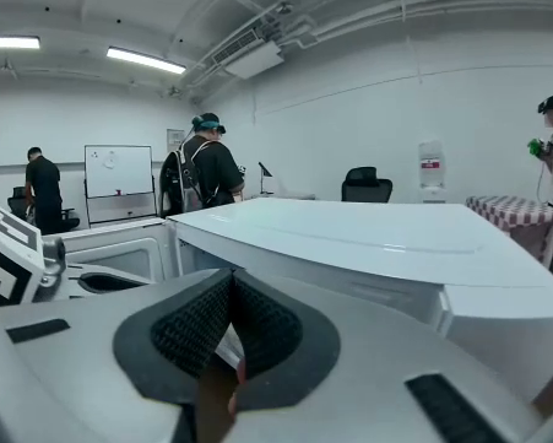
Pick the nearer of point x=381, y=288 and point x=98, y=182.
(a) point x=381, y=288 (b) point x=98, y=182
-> (a) point x=381, y=288
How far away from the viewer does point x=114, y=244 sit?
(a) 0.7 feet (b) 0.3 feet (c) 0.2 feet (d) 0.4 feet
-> (a) 0.7 feet
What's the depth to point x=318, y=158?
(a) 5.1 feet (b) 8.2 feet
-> (b) 8.2 feet
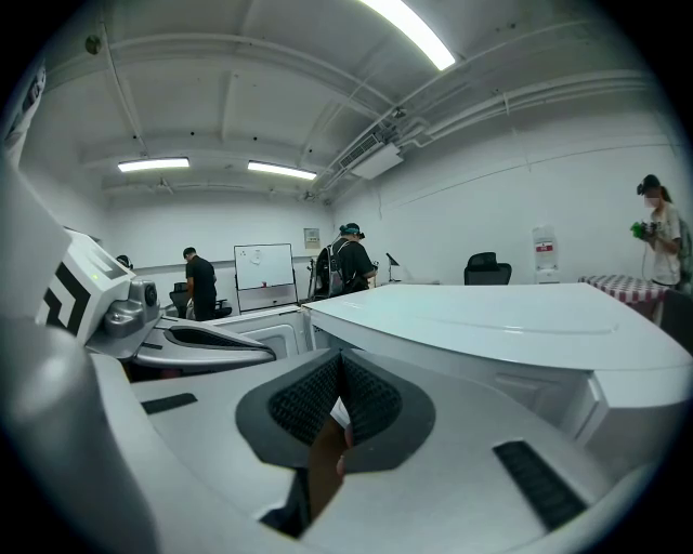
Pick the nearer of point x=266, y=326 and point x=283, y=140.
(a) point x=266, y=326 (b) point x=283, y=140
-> (a) point x=266, y=326
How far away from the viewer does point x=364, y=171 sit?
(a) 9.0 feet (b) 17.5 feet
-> (a) 9.0 feet
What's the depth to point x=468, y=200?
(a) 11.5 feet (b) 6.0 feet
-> (b) 6.0 feet
